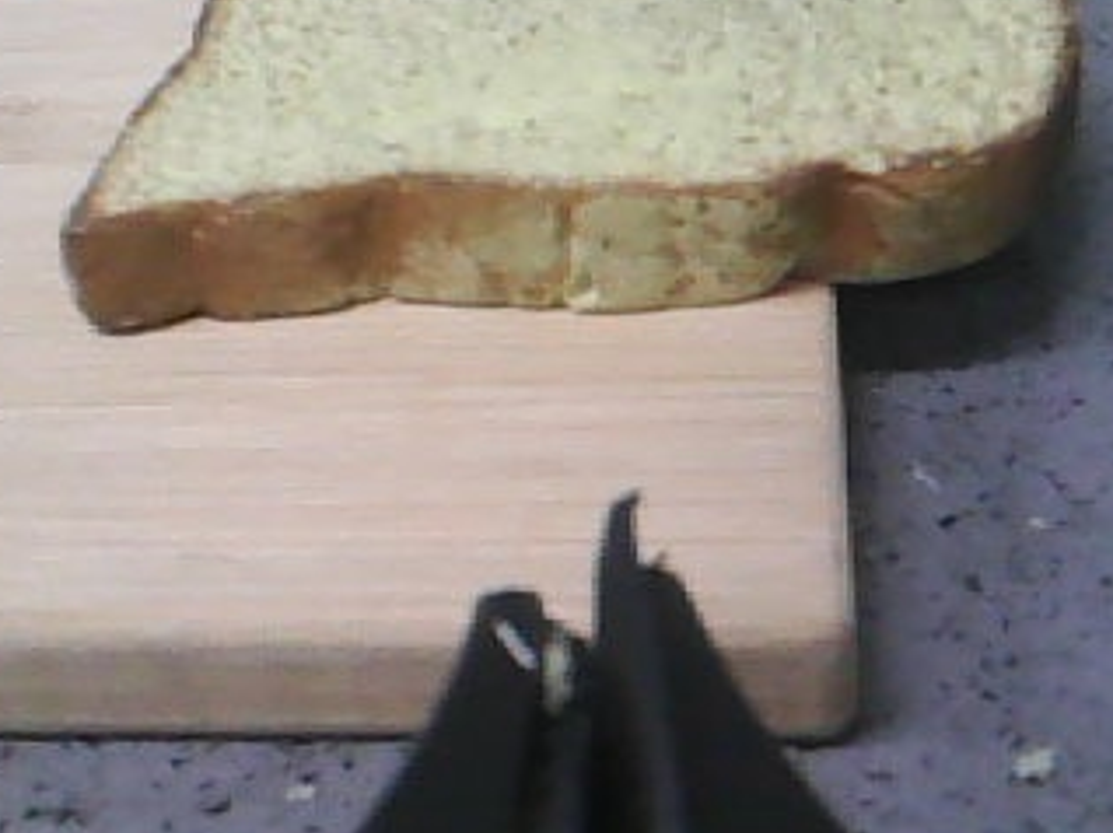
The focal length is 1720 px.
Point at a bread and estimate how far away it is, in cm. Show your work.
Location: (600, 89)
Edges: (129, 121), (1074, 88)
Apparent size = √((1074 − 129)² + (121 − 88)²) = 946 px
Physical size ≈ 13.8 cm
Distance = focal length × physical size ÷ apparent size = 1720 × 13.8 ÷ 946 = 25.1 cm
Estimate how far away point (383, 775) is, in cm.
19.0
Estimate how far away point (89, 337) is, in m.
0.244
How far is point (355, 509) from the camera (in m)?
0.206
